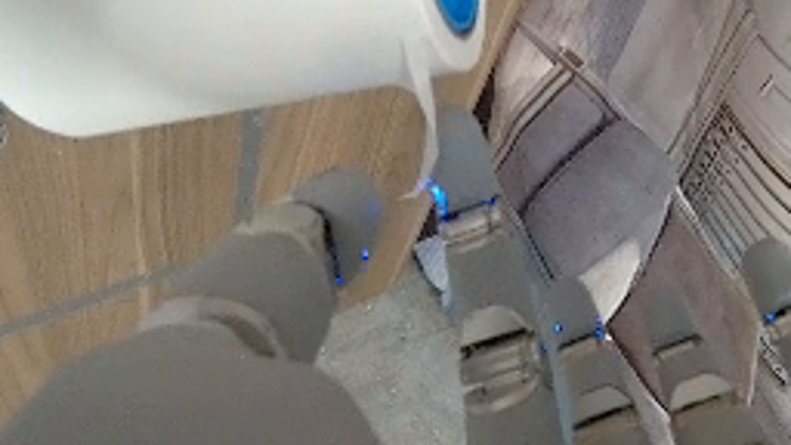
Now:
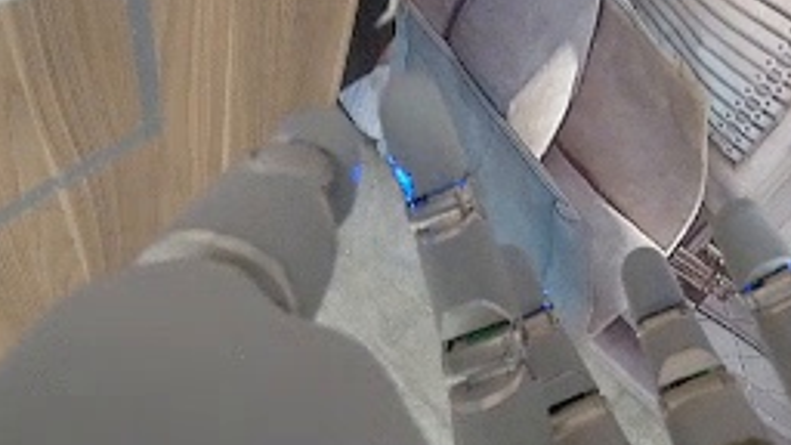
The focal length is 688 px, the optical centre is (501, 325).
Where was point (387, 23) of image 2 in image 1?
hidden
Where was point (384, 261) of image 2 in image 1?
[427, 407]
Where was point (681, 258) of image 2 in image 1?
out of view
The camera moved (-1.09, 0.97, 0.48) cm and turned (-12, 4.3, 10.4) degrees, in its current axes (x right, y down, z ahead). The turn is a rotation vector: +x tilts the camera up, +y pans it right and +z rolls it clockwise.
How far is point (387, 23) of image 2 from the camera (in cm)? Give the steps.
Same point in image 1: hidden, so can't triangulate
Estimated depth ≈ 76.1 cm
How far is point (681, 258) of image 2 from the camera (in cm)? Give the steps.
Same point in image 1: out of view, so can't triangulate
Estimated depth ≈ 71.1 cm
